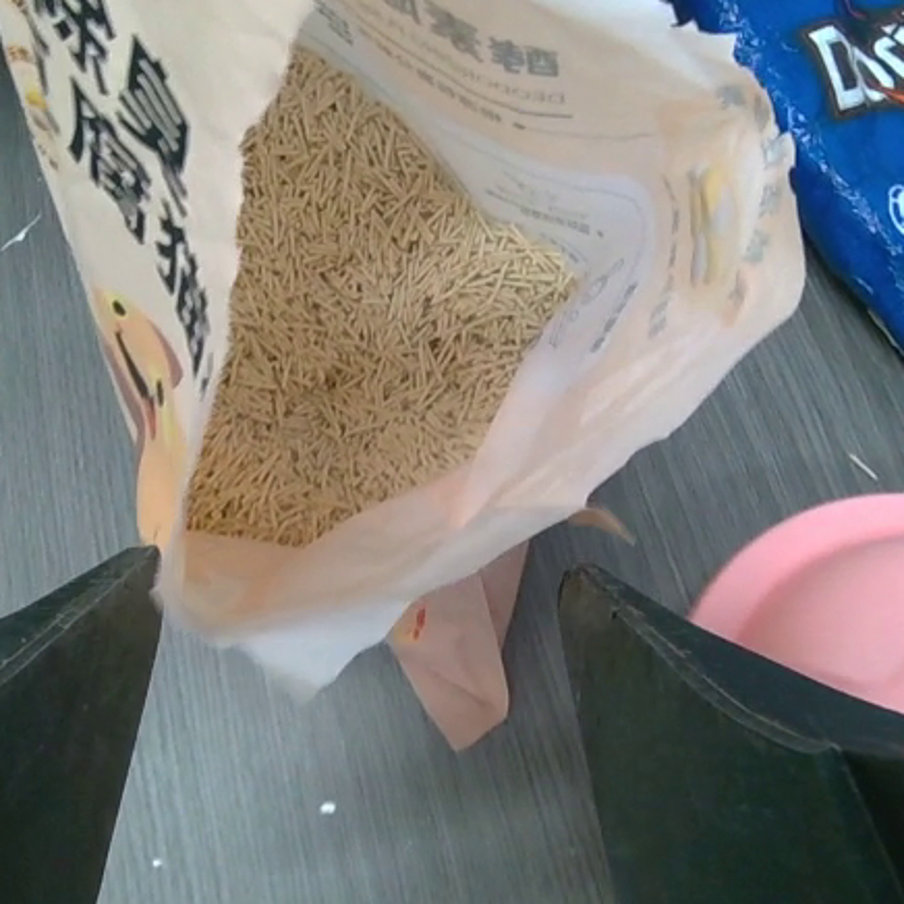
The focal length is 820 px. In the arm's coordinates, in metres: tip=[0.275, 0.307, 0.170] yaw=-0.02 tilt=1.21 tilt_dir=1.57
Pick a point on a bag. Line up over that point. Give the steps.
Bag: pixel (896, 77)
Where the gripper would land: (387, 667)
Error right in the picture ≈ 0.207 m
Error up in the picture ≈ 0.229 m
Picture right, in the arm's axes = (cos(yaw), sin(yaw)) = (cos(-0.02), sin(-0.02)) = (1.000, -0.020)
Picture up, in the arm's axes = (-sin(yaw), cos(yaw)) = (0.020, 1.000)
Move = error right × picture right + error up × picture up = 0.207 × (1.000, -0.020) + 0.229 × (0.020, 1.000) = (0.212, 0.225) m
Goal = tip + move = (0.275, 0.307) + (0.212, 0.225) = (0.487, 0.532) m
Length of the move = √(0.212² + 0.225²) = 0.309 m
Lined up before the move (within 0.02 m)? 0.309 ≥ 0.02, so no
